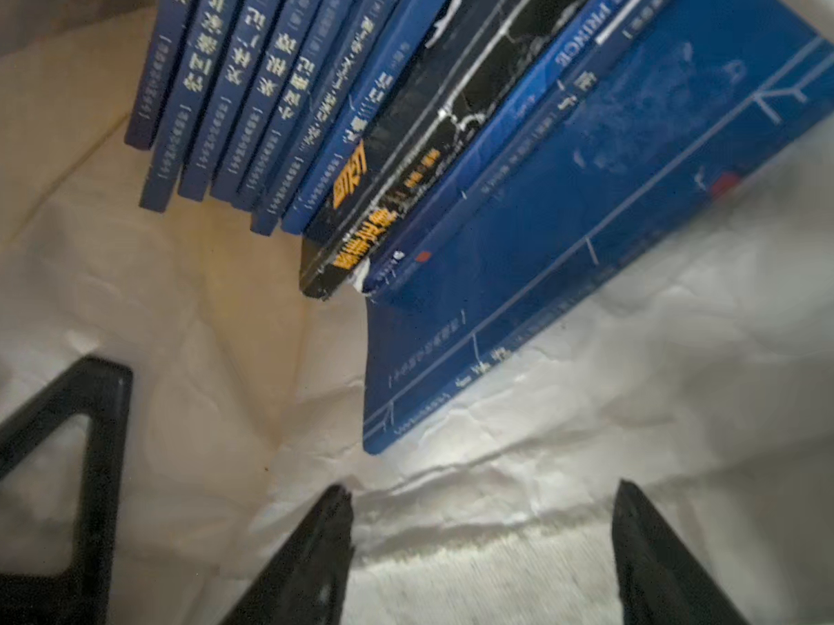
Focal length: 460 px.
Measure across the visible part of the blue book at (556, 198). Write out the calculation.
True size ≈ 17.5 cm
Edge pixels: (367, 342), (797, 16)
Apparent size = √((797 − 367)² + (342 − 16)²) = 540 px
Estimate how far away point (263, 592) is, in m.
0.07
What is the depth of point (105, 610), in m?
0.15
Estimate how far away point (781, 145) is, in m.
0.10
